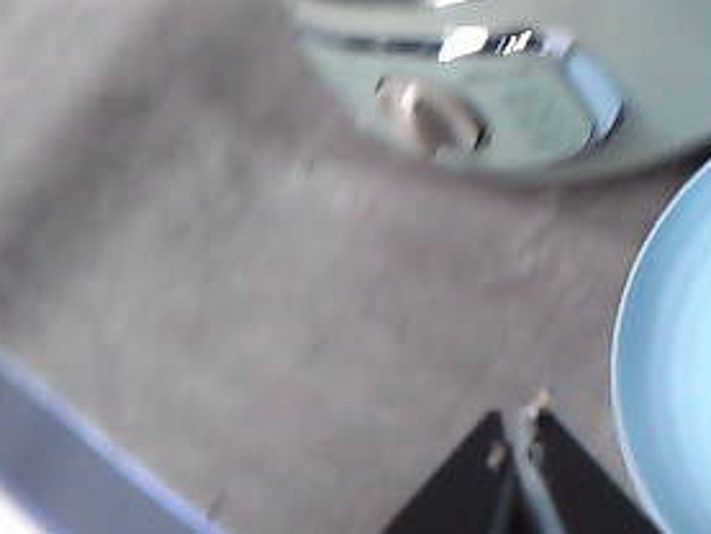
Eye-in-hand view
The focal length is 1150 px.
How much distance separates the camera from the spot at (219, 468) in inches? 19.3
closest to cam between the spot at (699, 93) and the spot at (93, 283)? spot at (699, 93)
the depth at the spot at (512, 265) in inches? 18.1
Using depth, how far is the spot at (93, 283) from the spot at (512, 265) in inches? 8.7
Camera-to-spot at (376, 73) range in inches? 15.5
